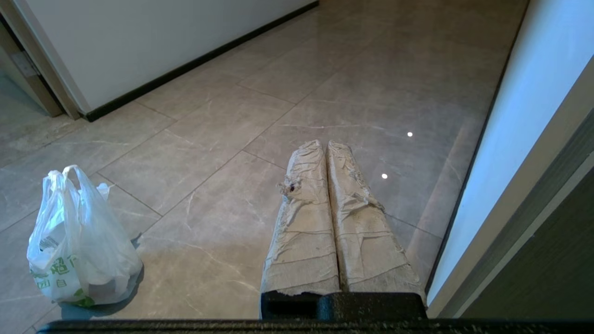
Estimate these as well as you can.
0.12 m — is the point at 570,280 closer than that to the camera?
no
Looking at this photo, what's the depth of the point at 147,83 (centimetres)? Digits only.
162.4
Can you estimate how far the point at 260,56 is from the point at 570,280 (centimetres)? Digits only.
192.3
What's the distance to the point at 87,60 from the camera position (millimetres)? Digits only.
1340
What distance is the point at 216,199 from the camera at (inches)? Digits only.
41.4
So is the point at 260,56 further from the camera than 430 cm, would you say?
no
